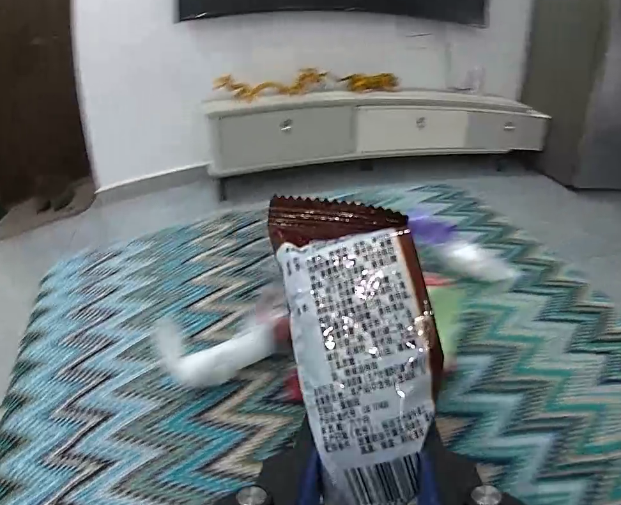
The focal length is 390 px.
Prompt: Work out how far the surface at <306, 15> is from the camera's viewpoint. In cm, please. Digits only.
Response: 161.8

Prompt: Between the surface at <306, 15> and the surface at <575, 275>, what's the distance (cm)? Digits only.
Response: 173.8

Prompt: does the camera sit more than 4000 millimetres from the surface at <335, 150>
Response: No

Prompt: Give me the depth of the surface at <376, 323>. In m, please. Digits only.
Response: 0.104

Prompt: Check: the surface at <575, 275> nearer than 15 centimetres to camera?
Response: No

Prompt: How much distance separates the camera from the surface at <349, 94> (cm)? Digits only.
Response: 170.5

